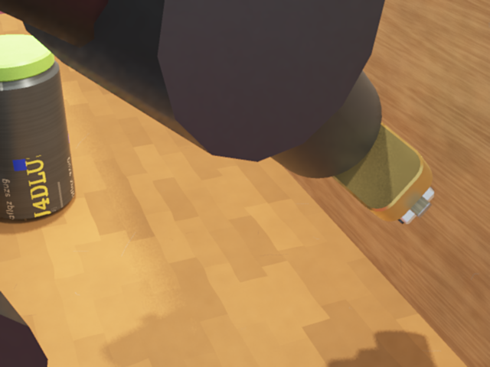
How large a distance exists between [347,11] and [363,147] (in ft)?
0.422

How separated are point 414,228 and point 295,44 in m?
0.340

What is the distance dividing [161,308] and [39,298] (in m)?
0.098

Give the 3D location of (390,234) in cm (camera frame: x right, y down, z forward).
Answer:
(11.7, 4.1, 55.5)

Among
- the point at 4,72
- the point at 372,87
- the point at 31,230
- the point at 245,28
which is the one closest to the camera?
the point at 245,28

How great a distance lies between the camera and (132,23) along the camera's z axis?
0.607 feet

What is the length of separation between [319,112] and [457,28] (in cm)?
24.2

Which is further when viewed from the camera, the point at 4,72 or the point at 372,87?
the point at 4,72

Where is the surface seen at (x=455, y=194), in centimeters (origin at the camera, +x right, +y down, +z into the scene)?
(14.2, 0.7, 46.6)

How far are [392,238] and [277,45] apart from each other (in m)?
0.375

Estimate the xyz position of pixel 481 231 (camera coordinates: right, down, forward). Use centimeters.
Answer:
(15.4, 3.1, 44.8)

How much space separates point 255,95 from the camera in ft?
0.680

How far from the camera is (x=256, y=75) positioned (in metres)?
0.204

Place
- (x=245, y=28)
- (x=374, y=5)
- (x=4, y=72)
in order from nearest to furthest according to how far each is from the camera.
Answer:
(x=245, y=28) < (x=374, y=5) < (x=4, y=72)

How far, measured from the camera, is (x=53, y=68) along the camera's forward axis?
60.5 cm

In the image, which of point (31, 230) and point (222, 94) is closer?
point (222, 94)

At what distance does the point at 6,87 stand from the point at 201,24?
431 mm

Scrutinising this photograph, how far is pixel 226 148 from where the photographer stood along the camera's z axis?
0.209m

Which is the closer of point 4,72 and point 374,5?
point 374,5

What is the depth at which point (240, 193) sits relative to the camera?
68.8 cm

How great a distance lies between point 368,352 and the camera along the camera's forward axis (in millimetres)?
502

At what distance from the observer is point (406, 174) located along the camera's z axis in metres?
0.339

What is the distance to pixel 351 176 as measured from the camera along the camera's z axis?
0.351 meters
